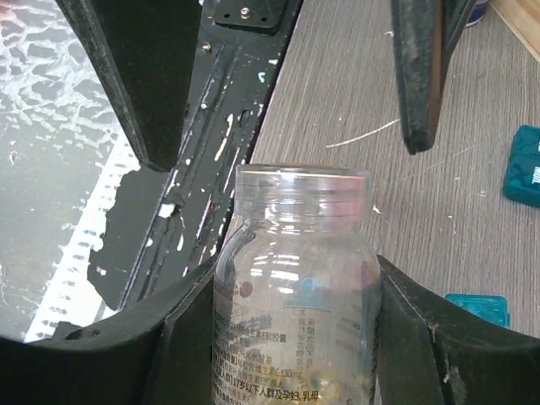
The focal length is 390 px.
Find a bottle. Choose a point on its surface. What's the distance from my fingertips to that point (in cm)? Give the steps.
Where the fingertips would meet: at (297, 263), depth ≈ 14.9 cm
Bottle: at (298, 281), depth ≈ 9.6 cm
Forward = object depth - fingertip depth = 9.6 - 14.9 = -5.3 cm
Right of the fingertips ≈ 0.1 cm
Down from the fingertips ≈ -0.2 cm
Distance = sqrt(forward^2 + right^2 + down^2) = sqrt((-5.3)^2 + 0.1^2 + (-0.2)^2) = 5.3 cm
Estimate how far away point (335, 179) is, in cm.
9.7
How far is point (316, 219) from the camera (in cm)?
9.8
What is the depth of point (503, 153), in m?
0.321
